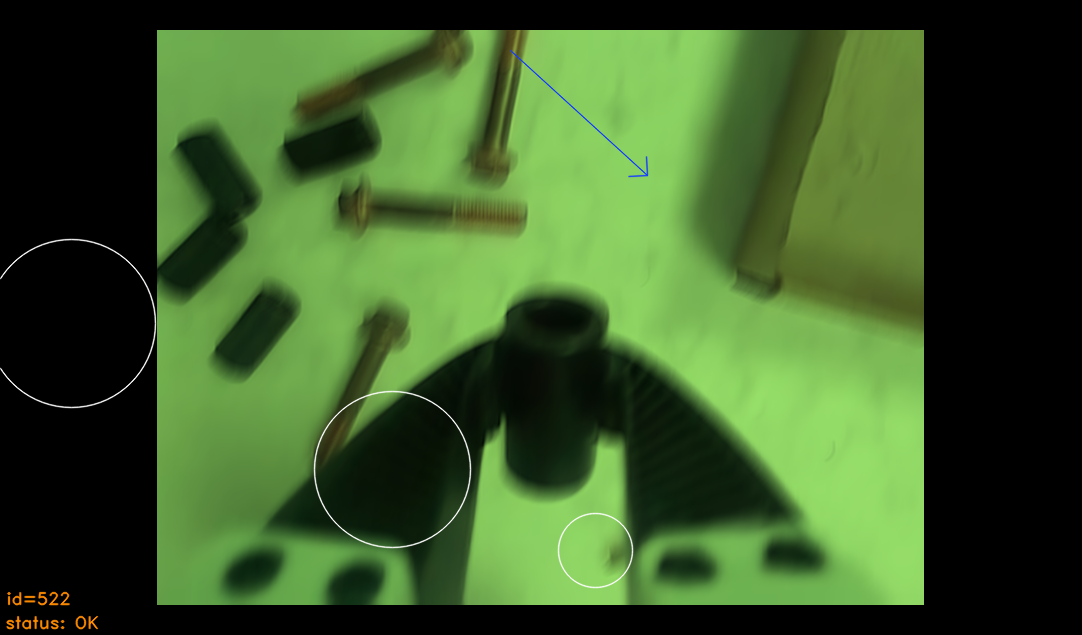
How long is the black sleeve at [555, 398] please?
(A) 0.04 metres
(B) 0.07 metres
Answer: A
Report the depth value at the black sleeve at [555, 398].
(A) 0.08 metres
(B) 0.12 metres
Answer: B
